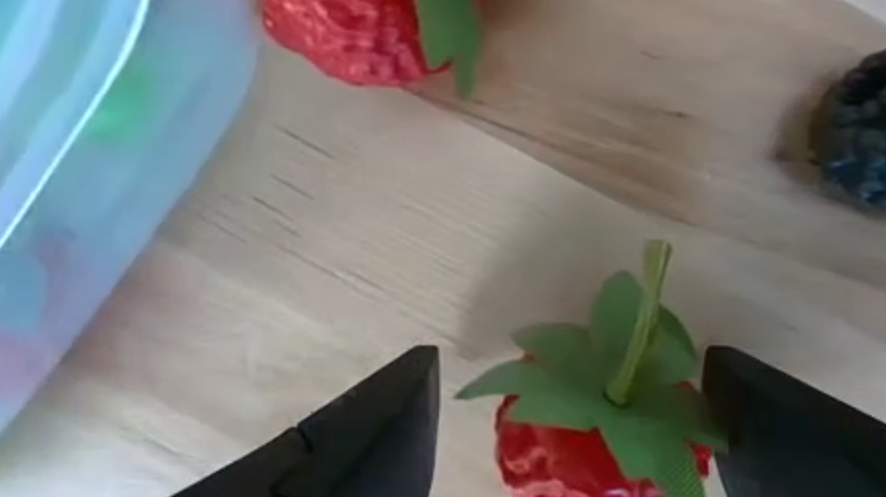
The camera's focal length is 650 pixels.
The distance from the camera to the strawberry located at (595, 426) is 3.6 inches.
